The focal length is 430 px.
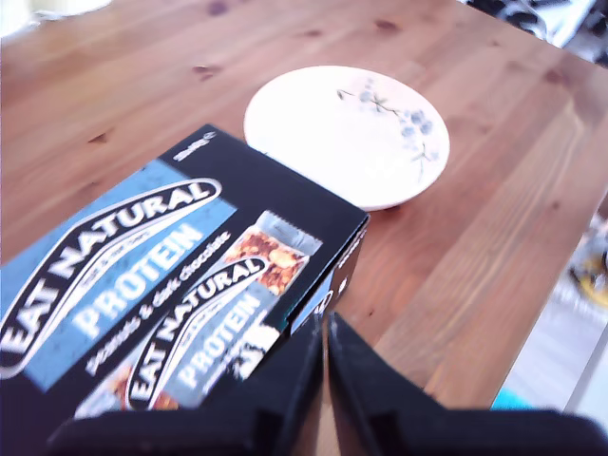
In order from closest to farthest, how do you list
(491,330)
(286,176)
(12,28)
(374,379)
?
(374,379)
(286,176)
(491,330)
(12,28)

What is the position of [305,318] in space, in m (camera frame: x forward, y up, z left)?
(0.249, -0.049, 0.003)

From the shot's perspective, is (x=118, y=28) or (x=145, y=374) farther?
(x=118, y=28)

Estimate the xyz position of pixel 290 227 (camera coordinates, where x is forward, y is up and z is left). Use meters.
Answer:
(0.261, 0.004, 0.012)

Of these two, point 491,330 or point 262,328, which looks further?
point 491,330

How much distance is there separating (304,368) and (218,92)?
0.43 meters

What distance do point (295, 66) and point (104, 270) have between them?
376 mm

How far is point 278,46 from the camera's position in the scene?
54.3 centimetres

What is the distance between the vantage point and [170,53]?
507mm

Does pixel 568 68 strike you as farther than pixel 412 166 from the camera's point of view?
Yes

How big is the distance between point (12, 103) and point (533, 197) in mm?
526

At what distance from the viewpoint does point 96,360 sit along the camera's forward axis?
204 mm

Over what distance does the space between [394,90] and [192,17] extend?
292mm

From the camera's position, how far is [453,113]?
0.50 m

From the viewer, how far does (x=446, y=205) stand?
41.0cm

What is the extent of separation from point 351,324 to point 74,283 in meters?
0.19

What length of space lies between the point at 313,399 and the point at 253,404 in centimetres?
3.0

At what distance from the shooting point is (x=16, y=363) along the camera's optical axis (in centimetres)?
19.9

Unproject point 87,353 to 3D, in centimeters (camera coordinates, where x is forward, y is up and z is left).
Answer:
(20.5, -5.7, 10.6)

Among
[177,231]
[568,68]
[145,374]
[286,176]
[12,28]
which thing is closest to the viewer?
[145,374]

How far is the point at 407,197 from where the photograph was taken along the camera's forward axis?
0.36 meters

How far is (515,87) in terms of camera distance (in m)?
0.54

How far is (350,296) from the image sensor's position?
34.1 centimetres
